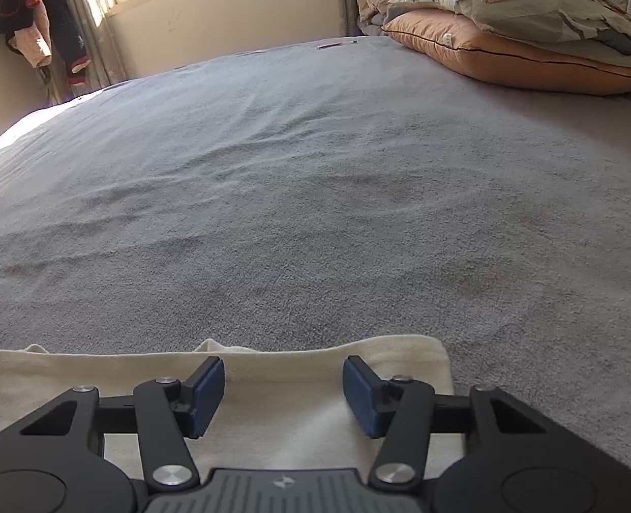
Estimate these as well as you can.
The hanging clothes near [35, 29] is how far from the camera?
1.459 m

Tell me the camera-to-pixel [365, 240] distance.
0.254 m

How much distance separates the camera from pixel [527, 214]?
0.250 m

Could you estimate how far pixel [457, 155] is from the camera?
0.335 m

